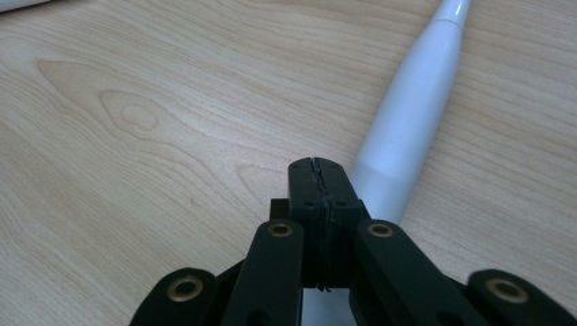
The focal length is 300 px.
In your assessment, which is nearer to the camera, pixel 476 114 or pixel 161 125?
pixel 476 114

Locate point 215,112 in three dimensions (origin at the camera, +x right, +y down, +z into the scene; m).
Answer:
(-0.037, -0.026, 0.153)

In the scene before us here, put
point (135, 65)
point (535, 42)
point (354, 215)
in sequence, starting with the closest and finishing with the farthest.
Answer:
point (354, 215)
point (535, 42)
point (135, 65)

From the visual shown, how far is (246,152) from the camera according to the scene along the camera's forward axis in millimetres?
143

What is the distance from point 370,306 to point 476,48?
14.1 centimetres

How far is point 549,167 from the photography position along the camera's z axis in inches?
4.78

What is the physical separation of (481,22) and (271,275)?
0.548 feet

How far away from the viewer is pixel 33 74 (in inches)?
7.12

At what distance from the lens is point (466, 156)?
128mm

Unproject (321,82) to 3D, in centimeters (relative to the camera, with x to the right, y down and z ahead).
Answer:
(1.7, -4.1, 15.1)

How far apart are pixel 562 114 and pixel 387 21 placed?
9.2cm

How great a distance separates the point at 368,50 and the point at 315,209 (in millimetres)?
110

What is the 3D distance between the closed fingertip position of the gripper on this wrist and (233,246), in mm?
47

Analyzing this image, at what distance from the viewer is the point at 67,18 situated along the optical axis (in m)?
0.194

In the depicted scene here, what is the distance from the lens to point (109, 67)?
17.4 centimetres

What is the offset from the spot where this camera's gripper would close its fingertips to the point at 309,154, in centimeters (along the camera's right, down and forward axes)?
(0.1, -1.1, 2.6)

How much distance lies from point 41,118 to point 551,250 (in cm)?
25.4

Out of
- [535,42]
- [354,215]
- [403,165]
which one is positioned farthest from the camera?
[535,42]

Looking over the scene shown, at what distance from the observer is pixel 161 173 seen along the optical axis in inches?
5.72

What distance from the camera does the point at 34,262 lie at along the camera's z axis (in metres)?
0.138

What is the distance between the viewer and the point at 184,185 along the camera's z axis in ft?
0.464

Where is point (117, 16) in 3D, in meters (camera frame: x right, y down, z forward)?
(-0.109, -0.094, 0.189)

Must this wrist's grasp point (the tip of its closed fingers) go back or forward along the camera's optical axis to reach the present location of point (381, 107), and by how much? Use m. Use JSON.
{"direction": "forward", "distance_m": 0.021}

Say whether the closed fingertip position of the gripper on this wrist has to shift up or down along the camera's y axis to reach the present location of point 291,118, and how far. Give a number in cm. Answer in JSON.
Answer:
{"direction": "up", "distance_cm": 2.8}

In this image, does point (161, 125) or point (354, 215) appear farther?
point (161, 125)

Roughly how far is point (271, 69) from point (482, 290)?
13.4 centimetres

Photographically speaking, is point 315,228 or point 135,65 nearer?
point 315,228
